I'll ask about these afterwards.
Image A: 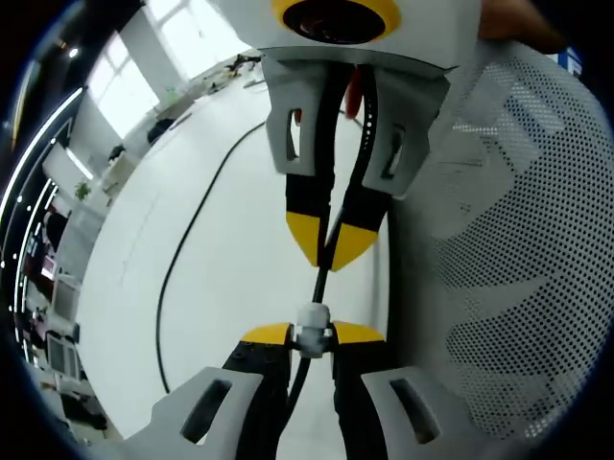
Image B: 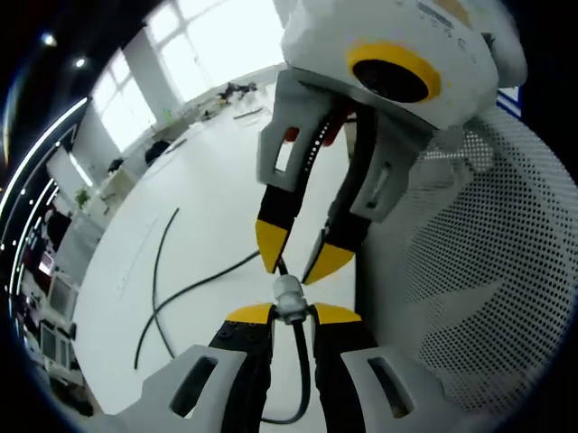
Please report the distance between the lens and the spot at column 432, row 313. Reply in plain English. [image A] Its depth is about 16.3 cm.
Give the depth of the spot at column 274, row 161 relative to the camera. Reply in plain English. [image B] Around 9.3 cm.
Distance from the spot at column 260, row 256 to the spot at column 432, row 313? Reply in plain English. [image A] Roughly 21.0 cm.
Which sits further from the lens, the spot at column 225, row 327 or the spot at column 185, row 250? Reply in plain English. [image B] My answer is the spot at column 185, row 250.
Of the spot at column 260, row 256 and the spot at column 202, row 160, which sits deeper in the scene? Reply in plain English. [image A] The farther one is the spot at column 202, row 160.
